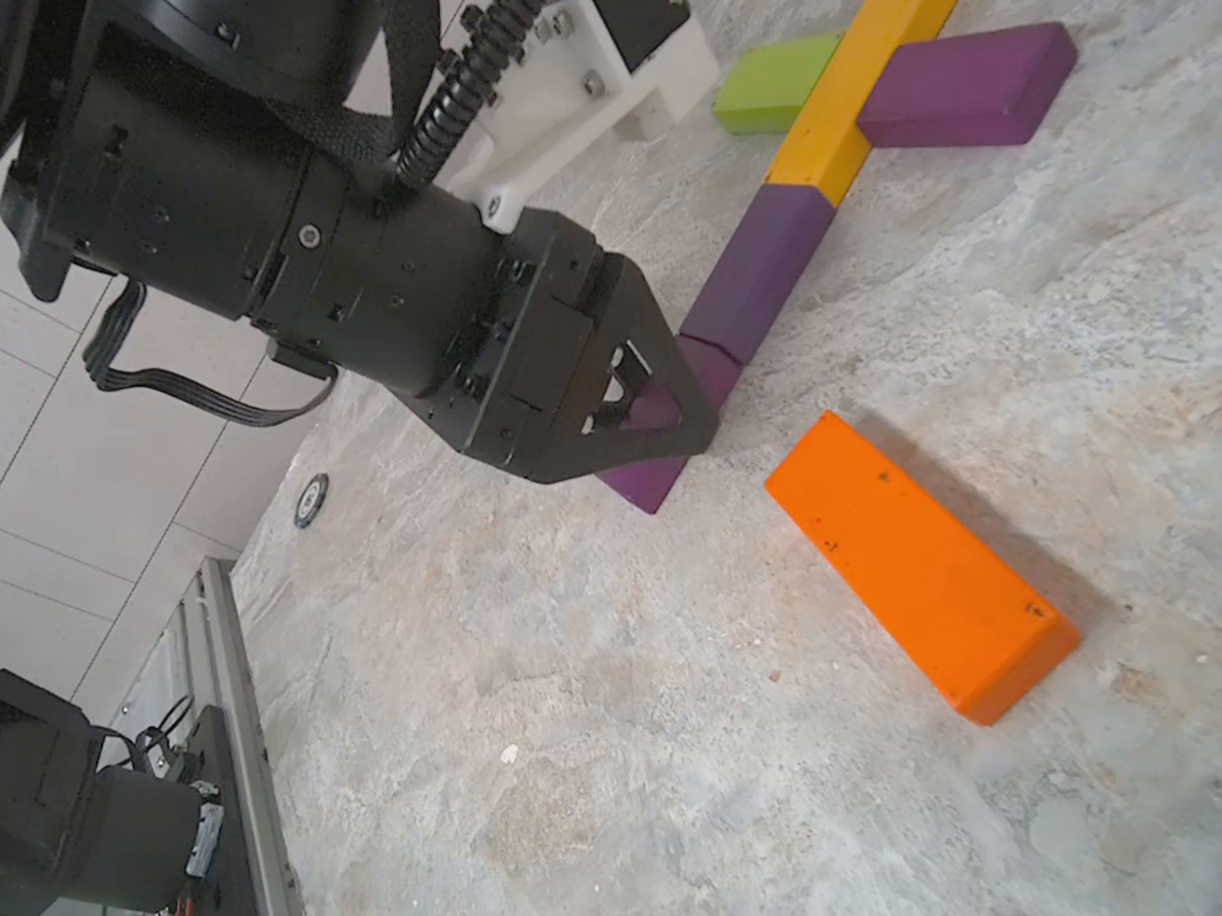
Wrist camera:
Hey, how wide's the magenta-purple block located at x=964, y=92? 35 millimetres.
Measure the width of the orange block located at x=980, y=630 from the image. 29 millimetres.
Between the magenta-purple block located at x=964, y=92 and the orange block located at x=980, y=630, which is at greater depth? The magenta-purple block.
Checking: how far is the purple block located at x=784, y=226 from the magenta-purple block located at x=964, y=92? 67 millimetres.
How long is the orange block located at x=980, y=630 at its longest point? 87 millimetres.
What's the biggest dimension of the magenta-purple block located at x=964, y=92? 61 millimetres.
